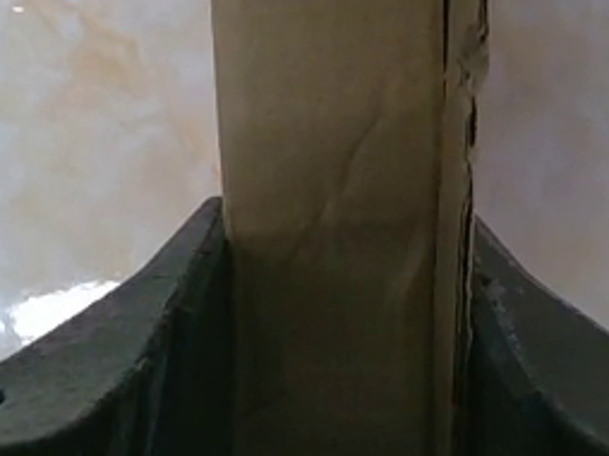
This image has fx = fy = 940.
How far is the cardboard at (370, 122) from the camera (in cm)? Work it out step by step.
Real size ≈ 3.2 cm
Endpoints: (221, 122), (473, 122)
Apparent size = 473 − 221 = 252 px
Depth = focal length × real size / apparent size = 940 × 3.2 / 252 = 11.9 cm
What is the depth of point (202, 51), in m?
0.25
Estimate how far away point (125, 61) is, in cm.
25.3
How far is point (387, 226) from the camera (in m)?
0.12
